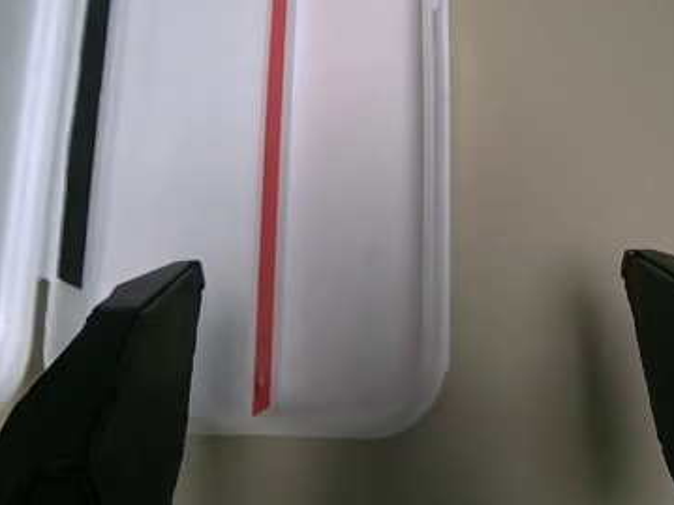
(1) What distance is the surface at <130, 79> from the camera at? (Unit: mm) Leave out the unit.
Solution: 184
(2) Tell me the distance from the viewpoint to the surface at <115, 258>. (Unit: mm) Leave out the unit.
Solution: 173
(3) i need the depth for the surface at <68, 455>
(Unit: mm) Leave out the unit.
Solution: 79
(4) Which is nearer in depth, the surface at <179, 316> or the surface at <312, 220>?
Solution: surface at <179, 316>
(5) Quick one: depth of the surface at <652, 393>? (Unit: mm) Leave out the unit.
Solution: 112
